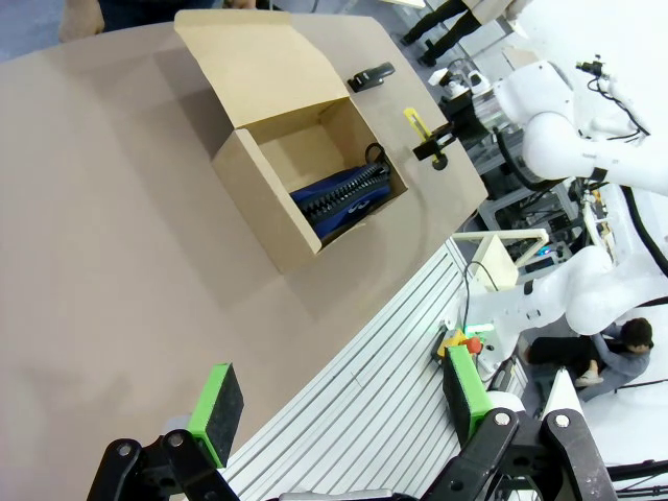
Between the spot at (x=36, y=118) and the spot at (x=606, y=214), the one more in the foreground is the spot at (x=36, y=118).
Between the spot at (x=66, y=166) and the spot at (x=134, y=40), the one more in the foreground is the spot at (x=66, y=166).
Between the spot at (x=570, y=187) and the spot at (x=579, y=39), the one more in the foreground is the spot at (x=570, y=187).
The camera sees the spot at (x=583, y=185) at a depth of 230 centimetres.
